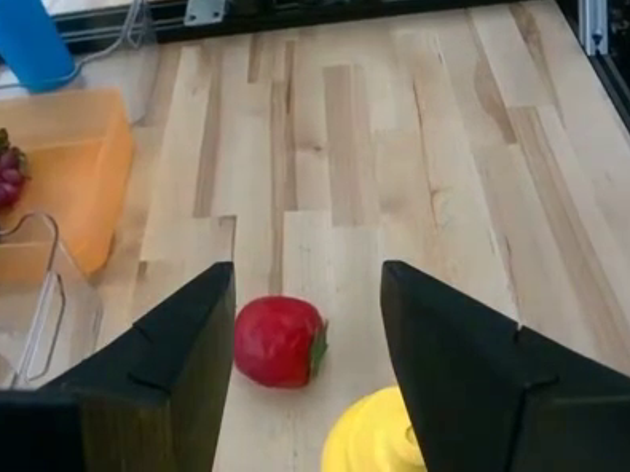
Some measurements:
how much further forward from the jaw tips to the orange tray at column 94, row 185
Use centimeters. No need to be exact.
33 cm

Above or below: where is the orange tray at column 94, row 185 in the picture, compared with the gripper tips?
above

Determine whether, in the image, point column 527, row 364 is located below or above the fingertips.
below

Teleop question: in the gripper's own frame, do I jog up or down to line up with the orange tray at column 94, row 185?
down

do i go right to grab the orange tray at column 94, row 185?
no

